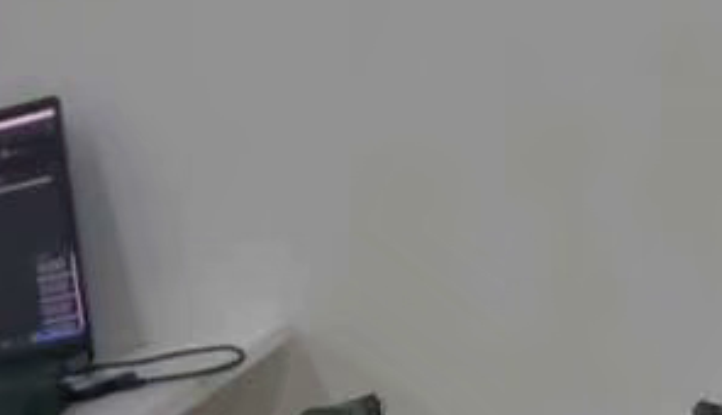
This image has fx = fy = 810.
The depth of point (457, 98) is 73.0 cm.
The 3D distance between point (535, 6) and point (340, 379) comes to 39.3 cm.
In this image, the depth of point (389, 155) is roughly 75.3 cm.
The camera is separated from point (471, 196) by 73.2 cm.
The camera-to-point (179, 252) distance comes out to 82.4 cm.
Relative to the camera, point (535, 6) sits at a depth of 70.2 cm.
